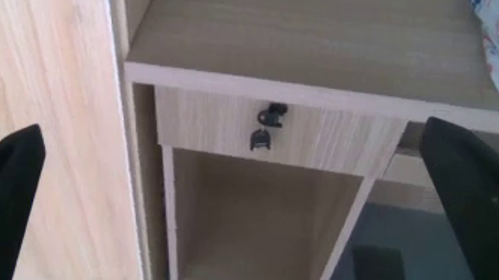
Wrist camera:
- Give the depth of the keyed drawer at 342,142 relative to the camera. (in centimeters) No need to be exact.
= 57
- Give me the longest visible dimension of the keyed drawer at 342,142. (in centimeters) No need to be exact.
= 28
